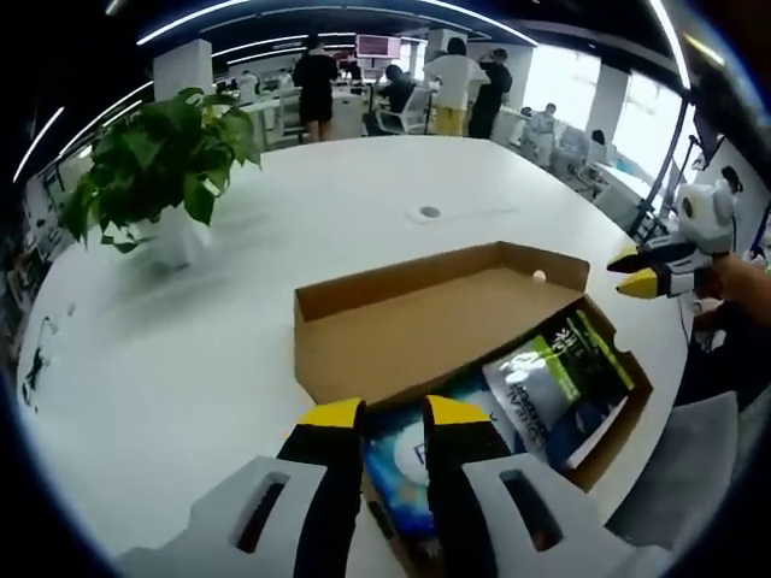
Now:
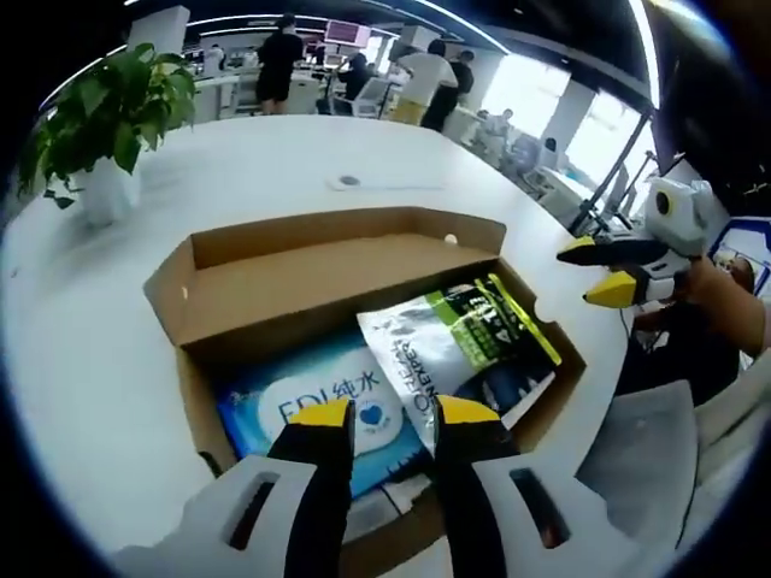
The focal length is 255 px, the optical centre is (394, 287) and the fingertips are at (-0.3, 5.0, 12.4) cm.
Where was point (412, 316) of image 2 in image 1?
[522, 361]
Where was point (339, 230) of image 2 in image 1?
[435, 274]
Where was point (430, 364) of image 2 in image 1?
[538, 402]
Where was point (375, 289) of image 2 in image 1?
[498, 345]
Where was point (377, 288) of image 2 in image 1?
[499, 344]
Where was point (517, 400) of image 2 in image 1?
[598, 424]
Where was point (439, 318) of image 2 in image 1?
[542, 360]
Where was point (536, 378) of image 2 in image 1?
[614, 404]
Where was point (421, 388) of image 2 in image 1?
[532, 423]
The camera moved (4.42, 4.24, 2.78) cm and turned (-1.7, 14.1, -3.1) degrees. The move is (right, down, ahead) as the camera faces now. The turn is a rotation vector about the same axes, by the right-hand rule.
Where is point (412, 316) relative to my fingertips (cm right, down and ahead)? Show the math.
Match in image 1: (522, 361)
Lens distortion: too large to triangulate
Depth by eye ≈ 19.5 cm
Right of the camera = (x - centre x) × depth / focal length = (412 - 394) × 19.5 / 255 = 1.4 cm
Down from the camera = (y - centre y) × depth / focal length = (316 - 287) × 19.5 / 255 = 2.2 cm
From the fingertips = (right, down, depth) - fingertips = (1.4, 2.2, 19.5) - (-0.3, 5.0, 12.4) = (1.7, -2.8, 7.1) cm
Would the fingertips close on that exact spot? no
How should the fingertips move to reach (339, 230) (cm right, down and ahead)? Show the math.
Match in image 1: (435, 274)
Lens distortion: small
With the camera's turn undone = (435, 274) rotated by (1.7, -14.1, 3.1) degrees = (373, 267)
Parallax in y = 267 - 230 = 37 px
Pixels from centre = 267 - 287 = -20 px
Depth = (focal length × move down - pixels from centre × move ahead) / parallax = (255 × 4.24 - (-20) × 2.78) / 37 = (1081.2 - (-55.6)) / 37 = 1136.8 / 37 = 30.7 cm
Right of the camera ≈ -6.9 cm
Down from the camera ≈ -7.1 cm
From the fingertips = (right, down, depth) - fingertips = (-6.9, -7.1, 30.7) - (-0.3, 5.0, 12.4) = (-6.6, -12.1, 18.3) cm
Would the fingertips close on that exact spot? no
